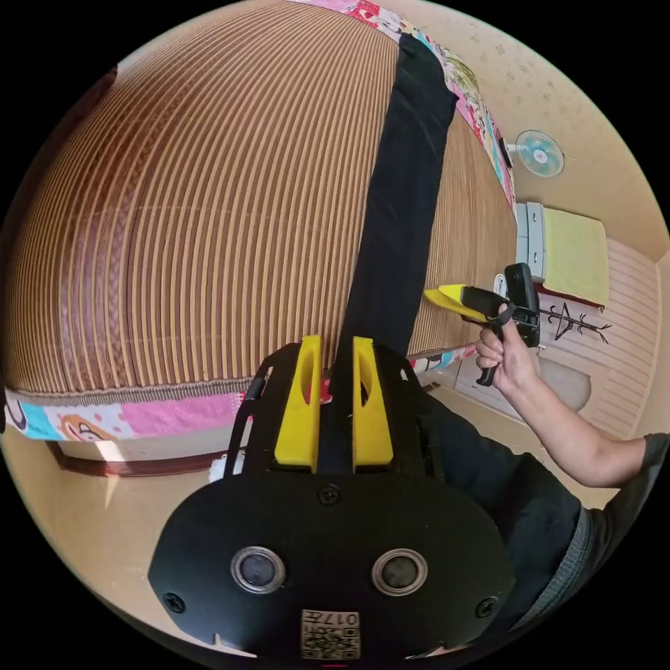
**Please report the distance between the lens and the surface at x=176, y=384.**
about 0.170 m

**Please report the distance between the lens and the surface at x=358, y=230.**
about 0.241 m

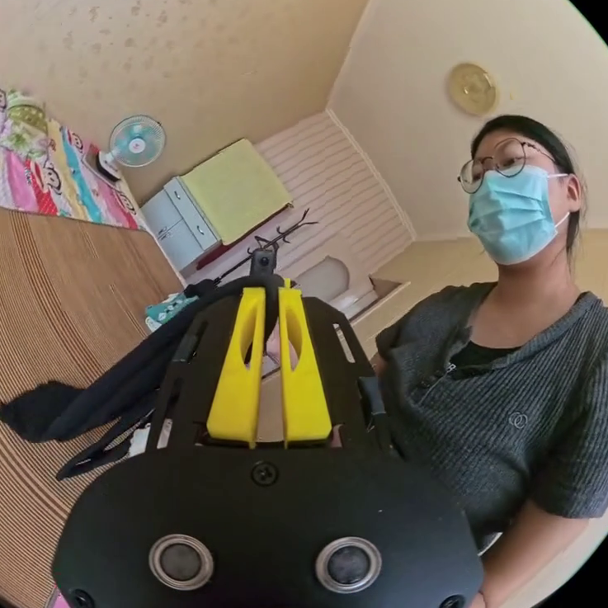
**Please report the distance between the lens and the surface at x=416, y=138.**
about 1.958 m

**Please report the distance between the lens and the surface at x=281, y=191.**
about 2.634 m

